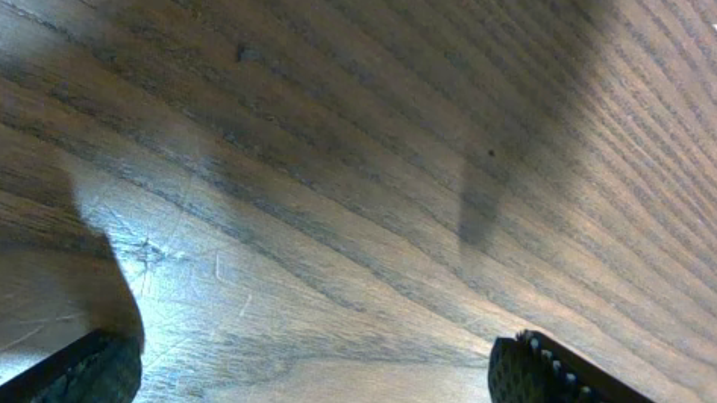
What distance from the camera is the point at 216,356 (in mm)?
105

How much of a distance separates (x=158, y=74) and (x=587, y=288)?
129 millimetres

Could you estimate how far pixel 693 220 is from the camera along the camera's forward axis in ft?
0.503

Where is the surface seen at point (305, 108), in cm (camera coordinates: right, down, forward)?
(-1.0, -1.7, 8.9)

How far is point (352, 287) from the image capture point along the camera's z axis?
11.2 cm

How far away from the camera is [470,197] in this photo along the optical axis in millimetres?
114

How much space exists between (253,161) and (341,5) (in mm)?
32

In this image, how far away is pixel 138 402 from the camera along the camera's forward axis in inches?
4.03

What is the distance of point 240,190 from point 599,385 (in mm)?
66

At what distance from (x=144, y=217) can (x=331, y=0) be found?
0.050 meters

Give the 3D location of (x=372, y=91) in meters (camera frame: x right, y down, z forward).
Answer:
(0.002, -0.021, 0.093)

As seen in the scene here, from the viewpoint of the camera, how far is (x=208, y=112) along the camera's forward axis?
82mm

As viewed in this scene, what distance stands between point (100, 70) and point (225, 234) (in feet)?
0.121

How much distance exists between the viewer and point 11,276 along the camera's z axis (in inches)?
3.16

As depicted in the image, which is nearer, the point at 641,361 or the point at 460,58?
the point at 460,58

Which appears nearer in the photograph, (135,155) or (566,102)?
(135,155)

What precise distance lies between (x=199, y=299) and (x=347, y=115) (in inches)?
1.85

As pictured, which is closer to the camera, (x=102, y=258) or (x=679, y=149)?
(x=102, y=258)

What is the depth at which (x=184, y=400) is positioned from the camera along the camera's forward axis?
107mm

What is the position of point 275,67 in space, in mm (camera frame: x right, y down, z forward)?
(-15, -23, 83)

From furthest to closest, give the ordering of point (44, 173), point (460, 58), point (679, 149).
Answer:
point (679, 149) → point (460, 58) → point (44, 173)

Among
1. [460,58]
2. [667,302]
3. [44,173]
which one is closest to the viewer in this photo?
[44,173]

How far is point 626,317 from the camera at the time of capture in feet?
0.531
